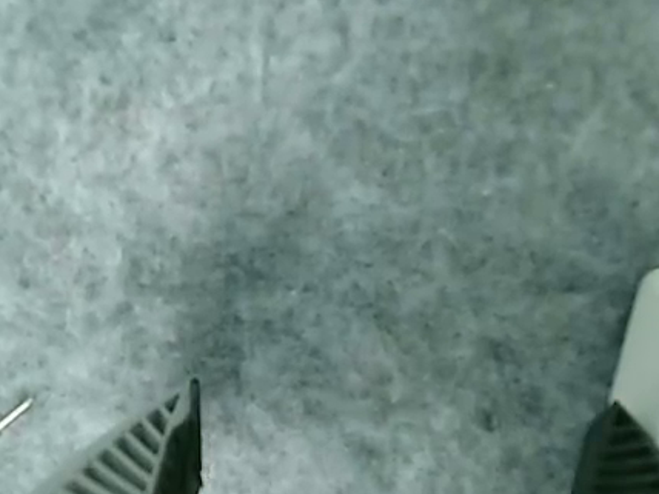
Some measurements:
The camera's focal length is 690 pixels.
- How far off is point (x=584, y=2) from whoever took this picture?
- About 4.6 inches
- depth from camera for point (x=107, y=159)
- About 4.4 inches
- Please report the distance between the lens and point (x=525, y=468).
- About 5.1 inches
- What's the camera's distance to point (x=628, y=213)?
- About 4.8 inches
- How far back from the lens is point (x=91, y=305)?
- About 4.5 inches
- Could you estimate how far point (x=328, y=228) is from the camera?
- About 4.6 inches
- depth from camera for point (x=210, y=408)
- About 4.7 inches
